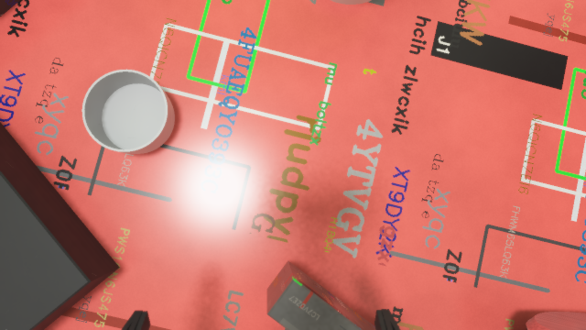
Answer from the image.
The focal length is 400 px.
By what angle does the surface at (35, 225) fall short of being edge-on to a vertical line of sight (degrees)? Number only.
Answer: 88
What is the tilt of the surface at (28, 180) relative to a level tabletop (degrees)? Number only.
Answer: 90
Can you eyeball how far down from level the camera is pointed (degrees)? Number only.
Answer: 84
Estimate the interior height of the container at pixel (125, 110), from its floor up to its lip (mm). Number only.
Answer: 20
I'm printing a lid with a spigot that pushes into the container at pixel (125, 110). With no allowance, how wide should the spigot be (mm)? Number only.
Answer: 41
